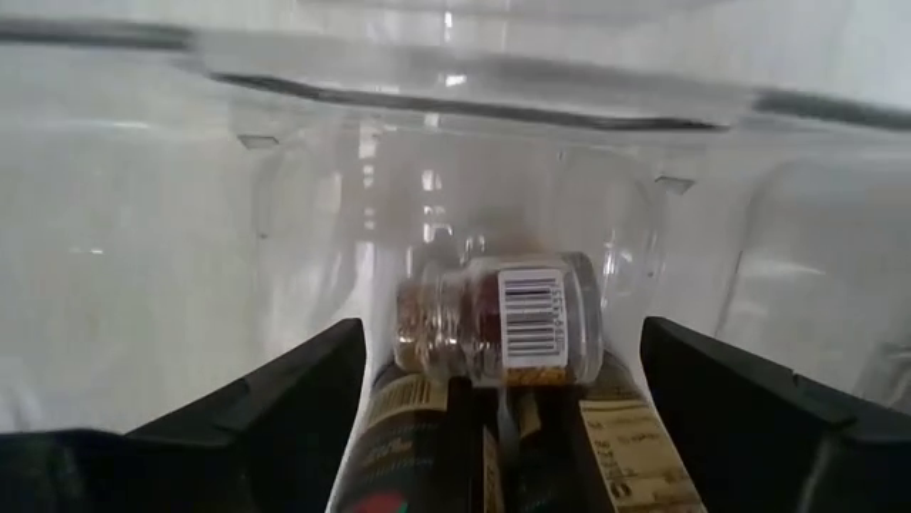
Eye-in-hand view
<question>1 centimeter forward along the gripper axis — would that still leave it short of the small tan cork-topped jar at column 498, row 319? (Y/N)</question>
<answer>Y</answer>
